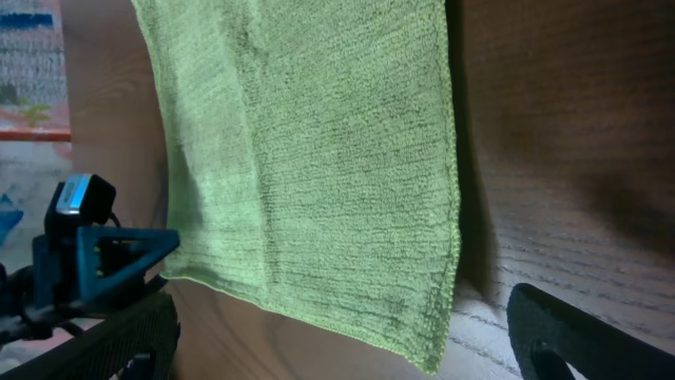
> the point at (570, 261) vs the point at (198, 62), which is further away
The point at (198, 62).
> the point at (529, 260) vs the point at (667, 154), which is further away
The point at (529, 260).
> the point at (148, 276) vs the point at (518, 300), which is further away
The point at (148, 276).
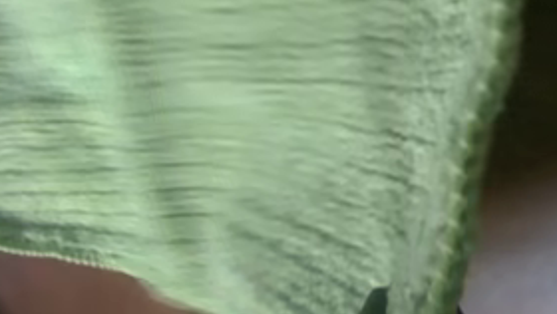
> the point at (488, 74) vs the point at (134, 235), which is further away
The point at (134, 235).
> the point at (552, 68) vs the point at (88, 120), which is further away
The point at (88, 120).
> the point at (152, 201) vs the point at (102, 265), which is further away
The point at (102, 265).
